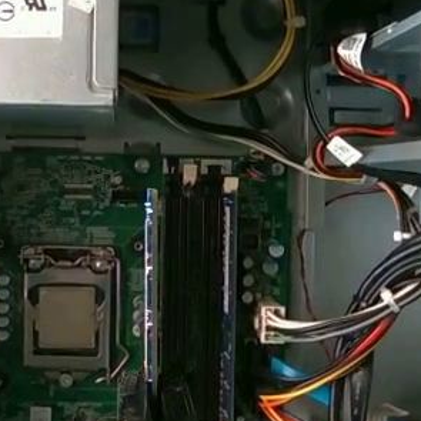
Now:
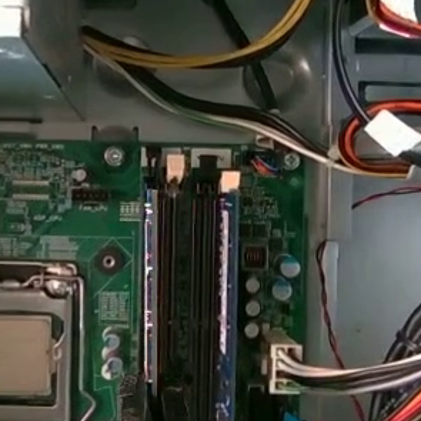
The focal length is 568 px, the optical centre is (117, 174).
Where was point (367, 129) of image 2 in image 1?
[328, 147]
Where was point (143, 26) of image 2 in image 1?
[164, 64]
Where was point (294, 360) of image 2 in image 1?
[279, 317]
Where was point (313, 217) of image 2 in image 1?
[294, 212]
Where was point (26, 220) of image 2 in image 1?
[75, 214]
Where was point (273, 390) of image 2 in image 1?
[263, 340]
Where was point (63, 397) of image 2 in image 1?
[104, 349]
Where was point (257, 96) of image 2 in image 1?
[251, 118]
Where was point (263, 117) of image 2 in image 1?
[256, 136]
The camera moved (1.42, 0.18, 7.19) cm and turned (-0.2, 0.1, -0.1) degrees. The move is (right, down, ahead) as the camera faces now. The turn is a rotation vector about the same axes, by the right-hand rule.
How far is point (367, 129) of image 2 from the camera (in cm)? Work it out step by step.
Match in image 1: (328, 147)
Lens distortion: small
Without the rotation = (328, 147) rotated by (0.2, -0.1, 0.1) degrees = (327, 145)
Shift in x = 327 - 367 = -40 px
Pixels from centre = 327 - 117 = 210 px
Depth = (focal length × move right - pixels from centre × move ahead) / shift = (568 × 1.42 - 210 × 7.19) / (-40) = (806.56 - 1509.9) / (-40) = -703.34 / (-40) = 17.6 cm
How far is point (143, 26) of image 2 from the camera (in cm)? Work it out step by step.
Match in image 1: (164, 64)
Lens distortion: small
Without the rotation = (164, 64) rotated by (0.2, -0.1, 0.1) degrees = (163, 62)
Shift in y = 62 - 26 = 36 px
Pixels from centre = 62 - 174 = -112 px
Depth = (focal length × move down - pixels from centre × move ahead) / shift = (568 × 0.18 - (-112) × 7.19) / 36 = (102.24 - (-805.28)) / 36 = 907.52 / 36 = 25.2 cm
